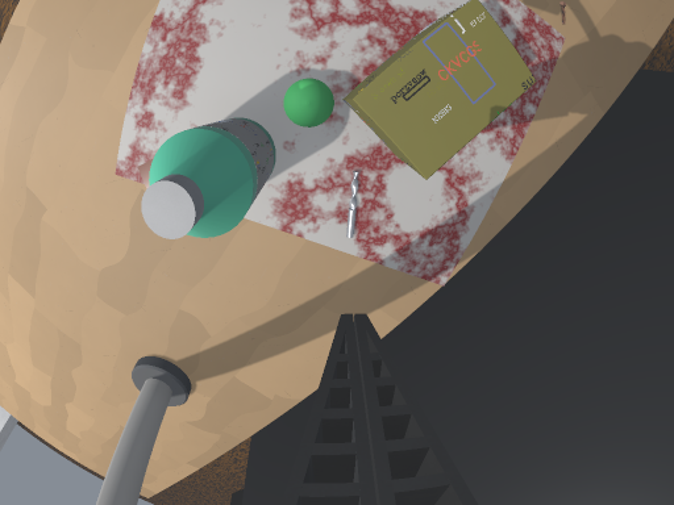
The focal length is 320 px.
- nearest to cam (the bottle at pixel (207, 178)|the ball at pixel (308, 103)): The bottle.
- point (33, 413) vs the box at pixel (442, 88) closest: The box at pixel (442, 88).
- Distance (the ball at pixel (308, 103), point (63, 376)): 61.0 cm.
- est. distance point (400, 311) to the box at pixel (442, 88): 24.9 cm.
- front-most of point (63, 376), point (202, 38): Point (202, 38).
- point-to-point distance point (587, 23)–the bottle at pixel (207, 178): 39.7 cm.
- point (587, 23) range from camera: 20.8 cm.
